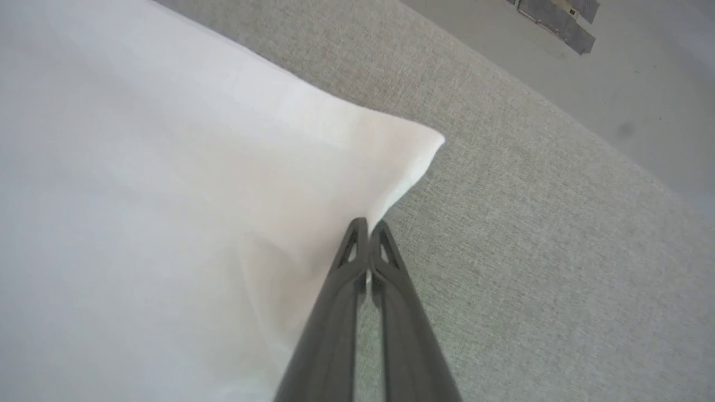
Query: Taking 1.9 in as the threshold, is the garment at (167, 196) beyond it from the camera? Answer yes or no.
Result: yes
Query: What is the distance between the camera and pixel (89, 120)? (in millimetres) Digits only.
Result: 102
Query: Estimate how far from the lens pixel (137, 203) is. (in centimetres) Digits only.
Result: 10.3
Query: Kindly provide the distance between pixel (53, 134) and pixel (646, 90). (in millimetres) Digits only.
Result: 845
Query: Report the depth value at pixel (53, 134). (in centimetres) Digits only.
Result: 10.0
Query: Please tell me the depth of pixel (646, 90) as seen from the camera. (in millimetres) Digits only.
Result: 531
